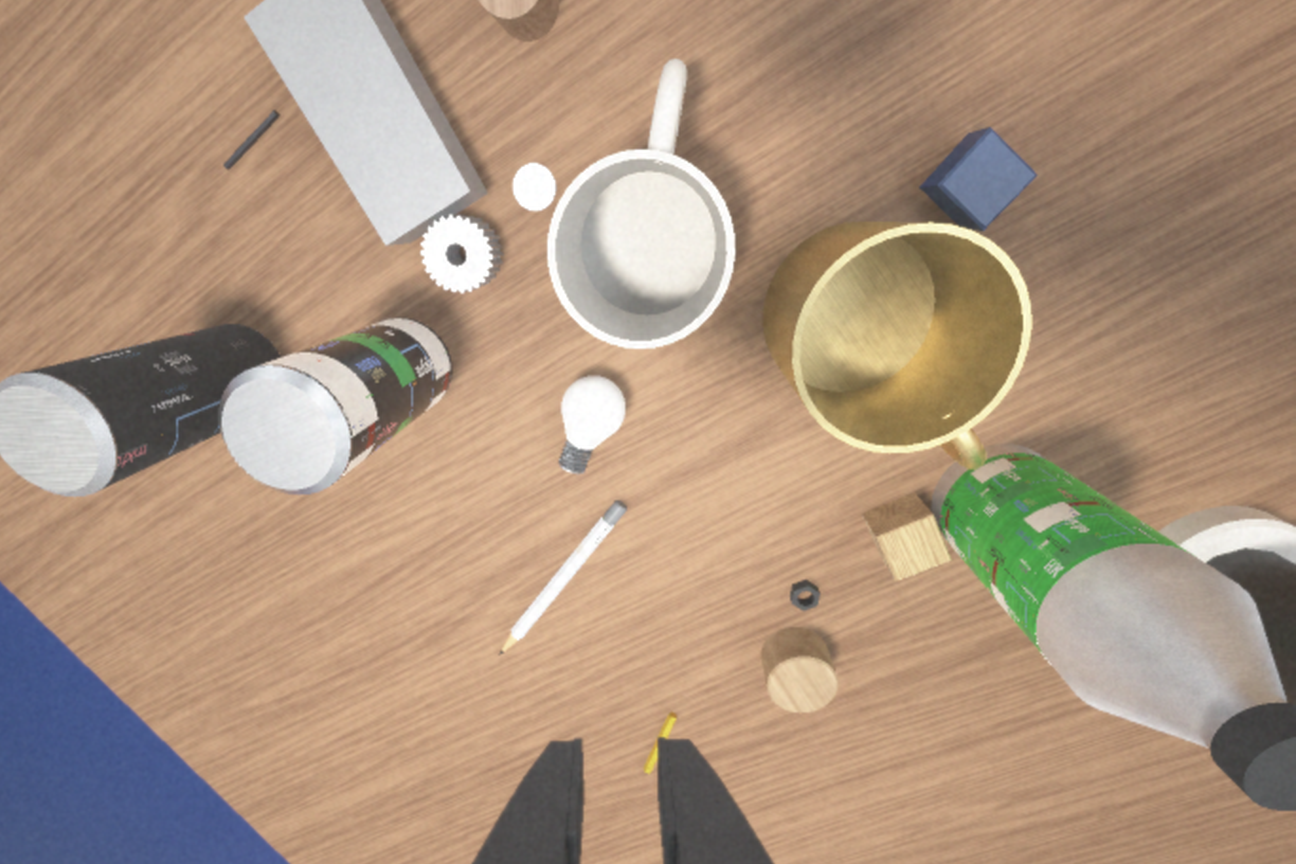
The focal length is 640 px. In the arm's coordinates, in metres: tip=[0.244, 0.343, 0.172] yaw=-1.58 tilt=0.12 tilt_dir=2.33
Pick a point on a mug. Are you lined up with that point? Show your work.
Mug: at (643, 237)
Going straight down, the gripper lands at: (656, 403)
Error right in the image ≈ -0.008 m
Error up in the image ≈ 0.089 m
Image right, in the arm's axes = (cos(yaw), sin(yaw)) = (cos(-1.58), sin(-1.58)) = (-0.009, -1.000)
Image up, in the arm's axes = (-sin(yaw), cos(yaw)) = (1.000, -0.009)
Move = error right × image right + error up × image up = -0.008 × (-0.009, -1.000) + 0.089 × (1.000, -0.009) = (0.089, 0.007) m
New position = tip + move = (0.244, 0.343) + (0.089, 0.007) = (0.333, 0.350) m
Distance to move = √(0.089² + 0.007²) = 0.089 m
Lined up (within 0.02 m)? 0.089 ≥ 0.02, so no
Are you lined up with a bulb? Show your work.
Bulb: at (588, 419)
Going straight down, the gripper lands at: (656, 403)
Error right in the image ≈ -0.035 m
Error up in the image ≈ 0.001 m
Image right, in the arm's axes = (cos(yaw), sin(yaw)) = (cos(-1.58), sin(-1.58)) = (-0.009, -1.000)
Image up, in the arm's axes = (-sin(yaw), cos(yaw)) = (1.000, -0.009)
Move = error right × image right + error up × image up = -0.035 × (-0.009, -1.000) + 0.001 × (1.000, -0.009) = (0.001, 0.035) m
New position = tip + move = (0.244, 0.343) + (0.001, 0.035) = (0.245, 0.378) m
Distance to move = √(0.001² + 0.035²) = 0.035 m
Lined up (within 0.02 m)? 0.035 ≥ 0.02, so no
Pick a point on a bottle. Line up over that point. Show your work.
Bottle: at (1124, 614)
Going straight down, the gripper lands at: (656, 403)
Error right in the image ≈ 0.172 m
Error up in the image ≈ -0.036 m
Image right, in the arm's axes = (cos(yaw), sin(yaw)) = (cos(-1.58), sin(-1.58)) = (-0.009, -1.000)
Image up, in the arm's axes = (-sin(yaw), cos(yaw)) = (1.000, -0.009)
Move = error right × image right + error up × image up = 0.172 × (-0.009, -1.000) + (-0.036) × (1.000, -0.009) = (-0.038, -0.172) m
New position = tip + move = (0.244, 0.343) + (-0.038, -0.172) = (0.206, 0.171) m
Distance to move = √((-0.038)² + (-0.172)²) = 0.176 m
Lined up before moving (within 0.02 m)? 0.176 ≥ 0.02, so no
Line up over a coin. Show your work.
Coin: at (535, 186)
Going straight down, the gripper lands at: (656, 403)
Error right in the image ≈ -0.063 m
Error up in the image ≈ 0.113 m
Image right, in the arm's axes = (cos(yaw), sin(yaw)) = (cos(-1.58), sin(-1.58)) = (-0.009, -1.000)
Image up, in the arm's axes = (-sin(yaw), cos(yaw)) = (1.000, -0.009)
Move = error right × image right + error up × image up = -0.063 × (-0.009, -1.000) + 0.113 × (1.000, -0.009) = (0.114, 0.062) m
New position = tip + move = (0.244, 0.343) + (0.114, 0.062) = (0.358, 0.405) m
Distance to move = √(0.114² + 0.062²) = 0.130 m
Lined up before moving (within 0.02 m)? 0.130 ≥ 0.02, so no
